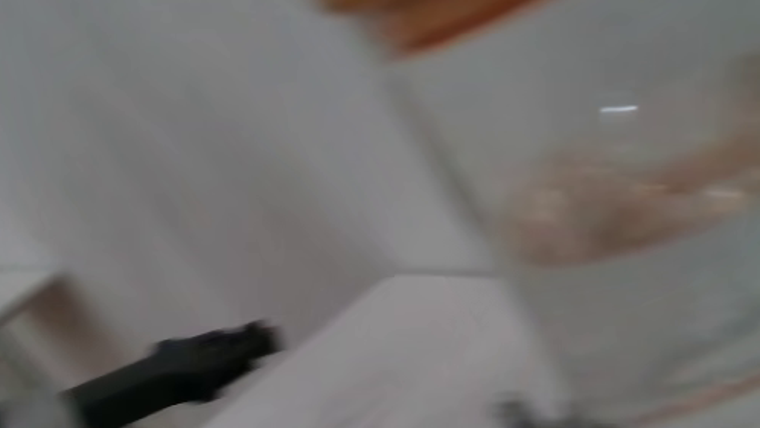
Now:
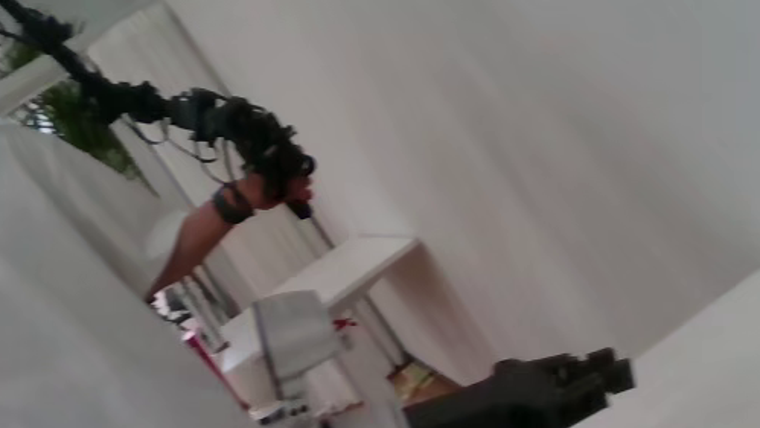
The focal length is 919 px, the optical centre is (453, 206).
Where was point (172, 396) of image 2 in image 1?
out of view
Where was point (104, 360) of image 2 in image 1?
out of view
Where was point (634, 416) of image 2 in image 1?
[286, 401]
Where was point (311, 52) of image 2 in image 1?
out of view
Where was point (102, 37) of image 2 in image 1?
out of view
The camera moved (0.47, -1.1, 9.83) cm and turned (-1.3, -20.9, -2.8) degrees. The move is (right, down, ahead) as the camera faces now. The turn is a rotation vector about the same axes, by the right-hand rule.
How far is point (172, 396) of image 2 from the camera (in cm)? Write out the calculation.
In image 1: out of view, so can't triangulate
Depth ≈ 102.6 cm
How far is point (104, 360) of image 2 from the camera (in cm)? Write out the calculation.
In image 1: out of view, so can't triangulate
Depth ≈ 101.5 cm
